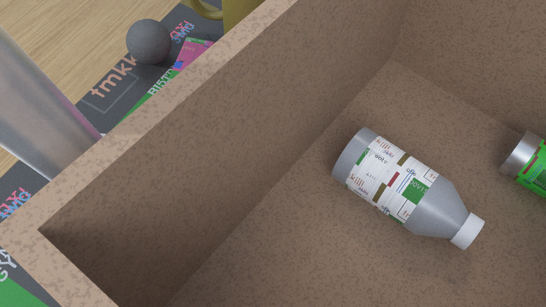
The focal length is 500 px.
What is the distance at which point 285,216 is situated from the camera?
1.464ft

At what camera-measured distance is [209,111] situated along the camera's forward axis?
270 mm

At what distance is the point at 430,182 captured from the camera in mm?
407

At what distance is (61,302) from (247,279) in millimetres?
238

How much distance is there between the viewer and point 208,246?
0.405m

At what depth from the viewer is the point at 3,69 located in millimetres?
203

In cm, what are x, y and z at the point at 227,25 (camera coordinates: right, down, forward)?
(-4.7, -13.4, 51.8)

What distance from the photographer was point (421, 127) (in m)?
0.500

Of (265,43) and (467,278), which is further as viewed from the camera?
(467,278)

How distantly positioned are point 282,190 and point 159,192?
19.6 cm

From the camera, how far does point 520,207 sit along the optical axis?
1.503ft

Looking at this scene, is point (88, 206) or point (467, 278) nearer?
point (88, 206)

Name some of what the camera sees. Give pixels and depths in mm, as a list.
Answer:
- bottle (405, 189): 407 mm
- ball (148, 41): 497 mm

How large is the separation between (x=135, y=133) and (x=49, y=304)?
9.76 inches

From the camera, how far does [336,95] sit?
457mm

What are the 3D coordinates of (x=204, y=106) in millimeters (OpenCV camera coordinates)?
(-36, -25, 262)

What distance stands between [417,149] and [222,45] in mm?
287

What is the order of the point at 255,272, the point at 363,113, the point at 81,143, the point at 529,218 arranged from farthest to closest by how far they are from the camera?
the point at 363,113
the point at 529,218
the point at 255,272
the point at 81,143
